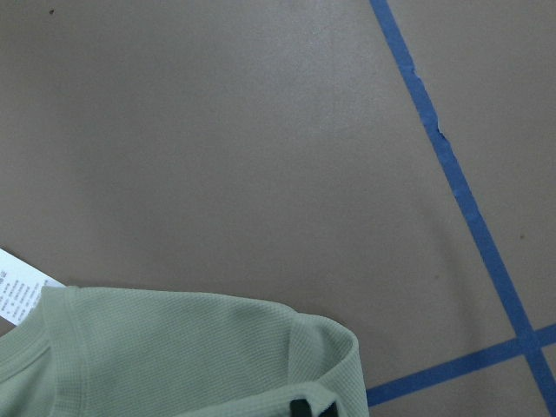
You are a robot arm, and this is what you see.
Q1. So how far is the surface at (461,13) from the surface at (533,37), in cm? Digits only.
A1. 4.6

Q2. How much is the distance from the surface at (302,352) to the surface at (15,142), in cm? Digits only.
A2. 24.4

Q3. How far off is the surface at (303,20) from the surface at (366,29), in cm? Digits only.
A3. 4.2

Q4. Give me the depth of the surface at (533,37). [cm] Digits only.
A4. 24.8

